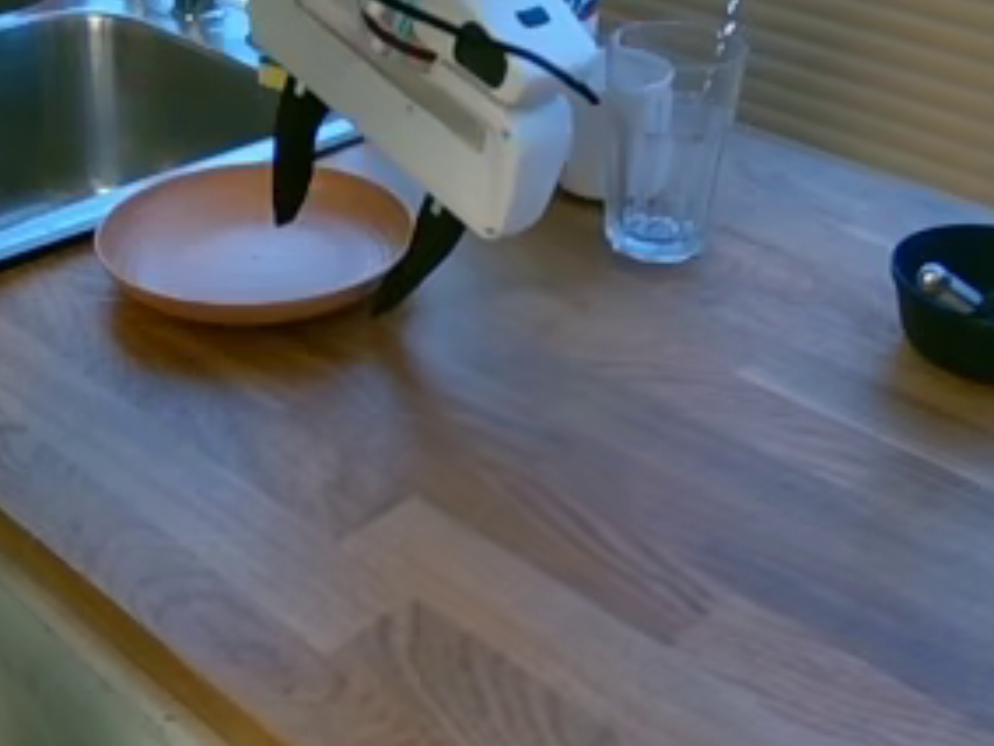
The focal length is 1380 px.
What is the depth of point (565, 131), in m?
0.66
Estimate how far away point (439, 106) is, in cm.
68.1
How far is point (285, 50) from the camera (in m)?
0.74
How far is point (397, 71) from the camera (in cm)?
69.3
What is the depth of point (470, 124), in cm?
67.1
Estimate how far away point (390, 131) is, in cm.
70.5
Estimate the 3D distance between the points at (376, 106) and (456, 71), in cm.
6.9
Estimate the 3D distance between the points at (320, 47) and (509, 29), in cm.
13.0
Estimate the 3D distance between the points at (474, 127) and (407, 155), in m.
0.05
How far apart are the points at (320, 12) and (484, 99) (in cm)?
12.3
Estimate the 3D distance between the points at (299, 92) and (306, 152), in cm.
3.4
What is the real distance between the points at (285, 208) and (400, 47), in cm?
15.5
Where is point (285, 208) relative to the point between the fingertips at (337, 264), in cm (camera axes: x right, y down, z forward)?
-3.0, -3.2, -0.1
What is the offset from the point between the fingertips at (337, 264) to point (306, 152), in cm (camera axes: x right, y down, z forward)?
-1.6, -6.1, -2.5
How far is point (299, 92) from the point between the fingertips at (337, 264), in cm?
10.1
